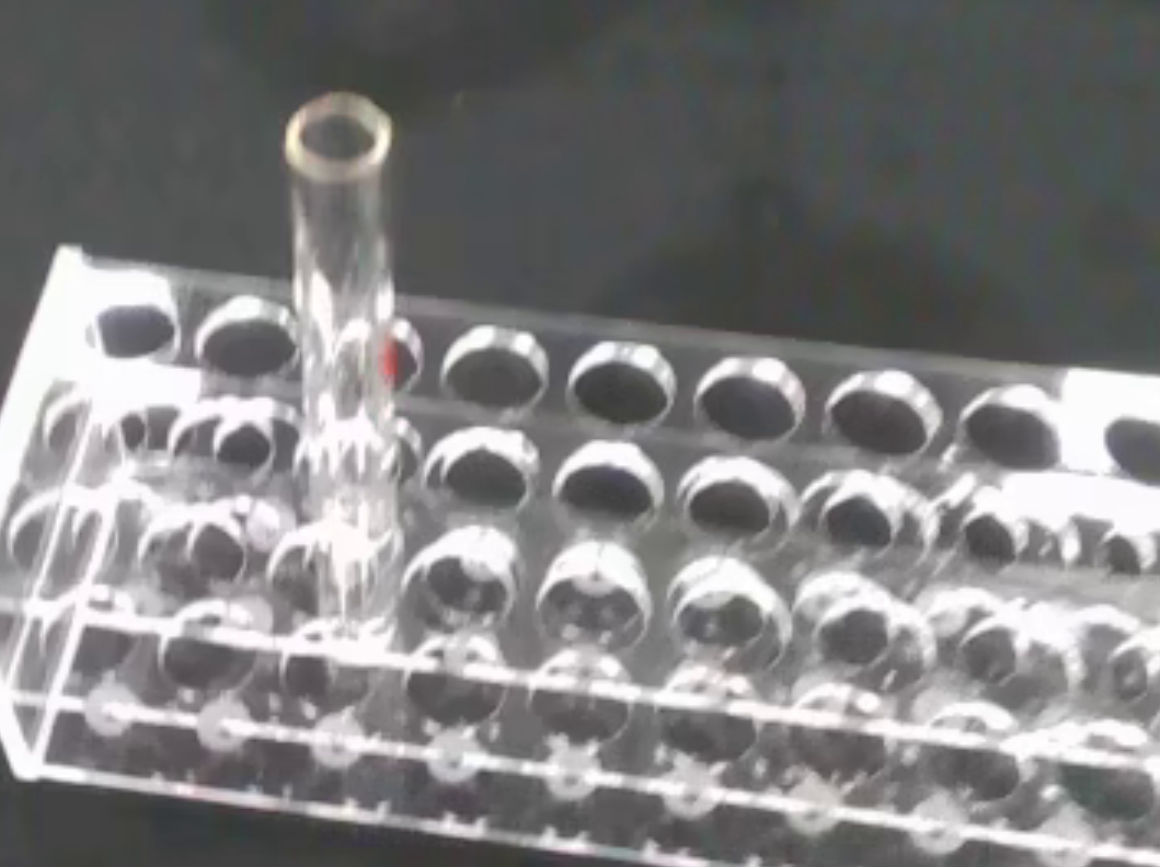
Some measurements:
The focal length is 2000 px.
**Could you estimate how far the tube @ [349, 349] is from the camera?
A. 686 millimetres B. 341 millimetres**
B

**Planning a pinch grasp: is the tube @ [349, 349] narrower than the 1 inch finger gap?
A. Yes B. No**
A

